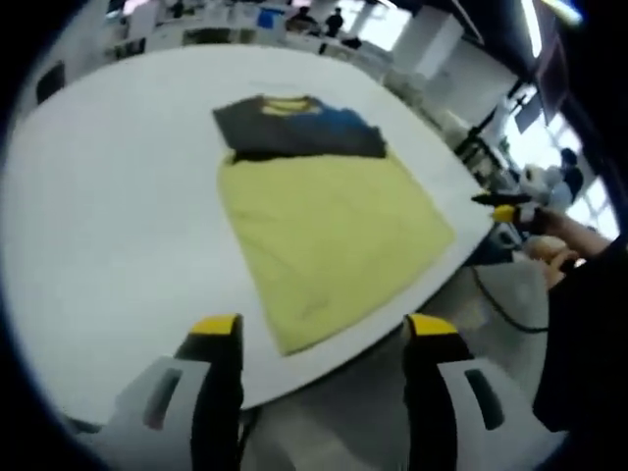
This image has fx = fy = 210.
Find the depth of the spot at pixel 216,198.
8.6 inches
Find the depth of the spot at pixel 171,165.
8.4 inches
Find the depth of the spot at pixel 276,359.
6.2 inches
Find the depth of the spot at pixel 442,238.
13.3 inches
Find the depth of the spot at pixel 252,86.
15.6 inches
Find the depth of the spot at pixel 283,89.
17.1 inches
